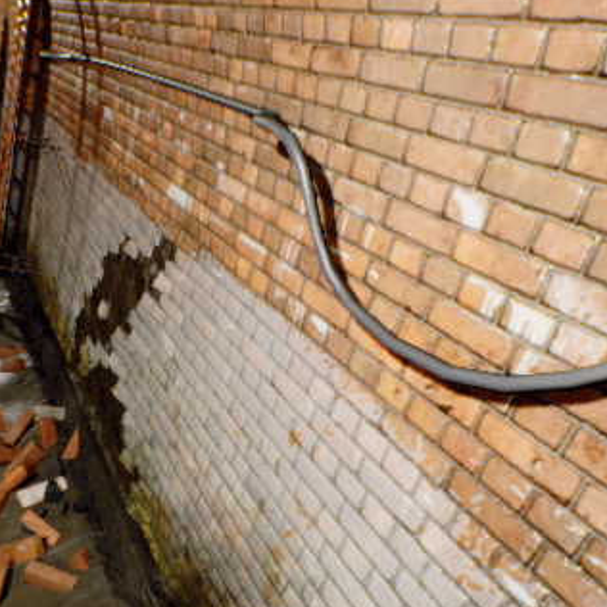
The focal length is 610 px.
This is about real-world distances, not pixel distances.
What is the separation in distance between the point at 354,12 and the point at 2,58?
11921 mm

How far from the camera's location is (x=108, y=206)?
454 cm

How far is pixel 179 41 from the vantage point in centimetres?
349

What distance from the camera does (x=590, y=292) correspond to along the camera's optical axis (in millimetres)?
1473

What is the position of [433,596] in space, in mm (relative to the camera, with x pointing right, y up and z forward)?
(363, -829, 1687)

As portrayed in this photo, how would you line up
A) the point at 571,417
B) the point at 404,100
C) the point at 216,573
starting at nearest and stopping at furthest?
the point at 571,417, the point at 404,100, the point at 216,573

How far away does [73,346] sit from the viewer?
4.91 metres

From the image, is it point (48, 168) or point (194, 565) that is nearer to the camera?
point (194, 565)

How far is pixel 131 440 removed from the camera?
11.9 ft

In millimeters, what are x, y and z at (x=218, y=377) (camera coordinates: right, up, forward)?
(-413, -358, 2872)

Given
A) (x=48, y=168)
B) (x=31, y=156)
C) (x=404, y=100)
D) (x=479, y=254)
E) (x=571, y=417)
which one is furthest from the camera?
(x=31, y=156)

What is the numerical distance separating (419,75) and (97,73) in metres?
3.77

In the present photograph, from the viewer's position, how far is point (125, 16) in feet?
14.0

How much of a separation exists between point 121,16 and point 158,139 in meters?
1.12

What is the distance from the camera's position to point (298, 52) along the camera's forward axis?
248cm

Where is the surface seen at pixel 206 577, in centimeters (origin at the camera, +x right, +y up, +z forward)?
(-46, -130, 270)

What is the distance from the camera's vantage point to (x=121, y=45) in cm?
439

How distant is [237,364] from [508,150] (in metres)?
1.46

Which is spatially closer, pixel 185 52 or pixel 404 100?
pixel 404 100

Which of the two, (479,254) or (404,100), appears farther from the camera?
(404,100)

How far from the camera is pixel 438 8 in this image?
1.86m

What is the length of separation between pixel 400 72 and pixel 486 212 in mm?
554

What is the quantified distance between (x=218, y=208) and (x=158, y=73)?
1.23 meters
